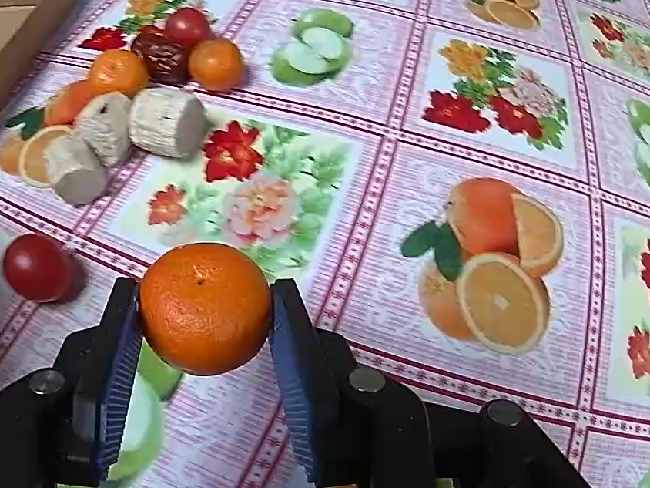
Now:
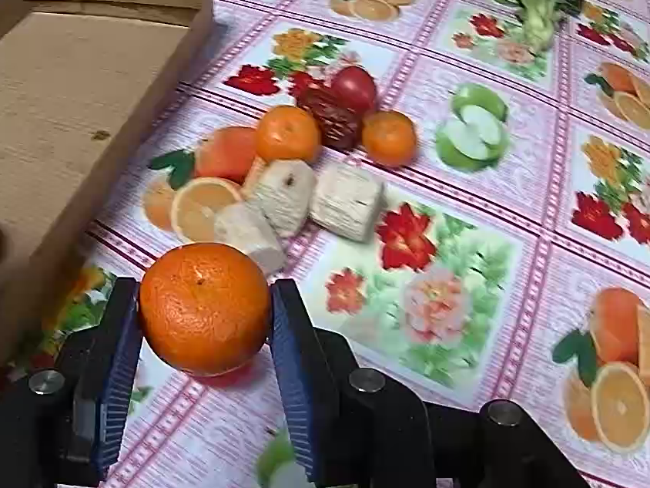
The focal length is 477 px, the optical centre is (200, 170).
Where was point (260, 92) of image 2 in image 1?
[108, 48]
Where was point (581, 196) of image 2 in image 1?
[436, 95]
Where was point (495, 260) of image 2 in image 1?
[329, 161]
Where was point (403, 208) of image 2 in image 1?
[231, 125]
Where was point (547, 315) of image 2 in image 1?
[392, 210]
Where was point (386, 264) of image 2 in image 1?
[210, 177]
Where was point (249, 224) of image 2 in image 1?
[66, 151]
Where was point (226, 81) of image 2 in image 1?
[80, 44]
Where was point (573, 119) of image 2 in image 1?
[431, 27]
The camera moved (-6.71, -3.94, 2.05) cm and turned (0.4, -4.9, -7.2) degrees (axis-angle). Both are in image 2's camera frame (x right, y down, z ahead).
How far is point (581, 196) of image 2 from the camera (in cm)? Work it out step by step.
Same point in image 1: (436, 95)
Lens distortion: too large to triangulate
Estimated depth: about 22.0 cm
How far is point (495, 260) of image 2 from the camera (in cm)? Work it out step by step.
Same point in image 1: (329, 161)
Lens distortion: too large to triangulate
Estimated depth: about 20.8 cm
